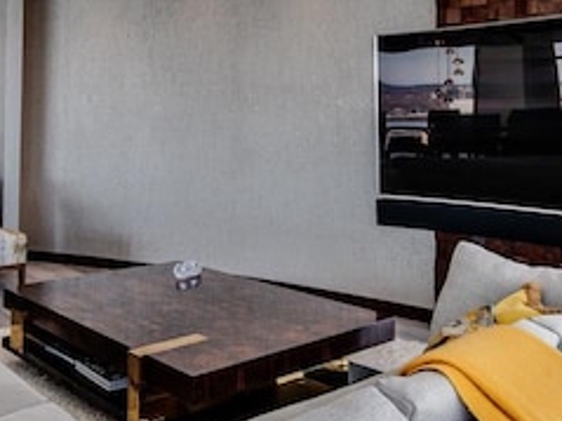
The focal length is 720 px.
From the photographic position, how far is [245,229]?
5612mm

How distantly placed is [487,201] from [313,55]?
5.70 ft

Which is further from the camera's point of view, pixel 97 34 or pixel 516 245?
pixel 97 34

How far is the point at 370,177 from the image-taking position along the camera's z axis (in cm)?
492

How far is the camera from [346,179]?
5.03 metres

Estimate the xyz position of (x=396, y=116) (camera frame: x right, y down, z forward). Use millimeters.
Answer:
(718, -598, 4436)

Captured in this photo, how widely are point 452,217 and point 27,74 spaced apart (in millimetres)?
4427

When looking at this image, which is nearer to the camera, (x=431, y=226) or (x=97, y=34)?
(x=431, y=226)

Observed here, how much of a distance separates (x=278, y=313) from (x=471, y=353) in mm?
1862

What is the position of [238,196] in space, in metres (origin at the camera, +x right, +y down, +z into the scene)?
(-0.33, -0.13, 5.63)

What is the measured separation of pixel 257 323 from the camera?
3.19m

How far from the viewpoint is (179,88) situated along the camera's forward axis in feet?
19.2

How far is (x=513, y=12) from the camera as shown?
3.98 m

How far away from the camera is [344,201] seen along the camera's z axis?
5064mm

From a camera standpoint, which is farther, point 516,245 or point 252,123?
point 252,123

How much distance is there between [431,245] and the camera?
4683 mm

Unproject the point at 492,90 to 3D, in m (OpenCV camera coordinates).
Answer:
(1.19, -0.69, 3.99)

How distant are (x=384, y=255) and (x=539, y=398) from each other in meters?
3.44

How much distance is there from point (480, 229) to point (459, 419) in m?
2.81

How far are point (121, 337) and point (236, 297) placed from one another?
0.76m

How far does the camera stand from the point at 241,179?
18.4 feet
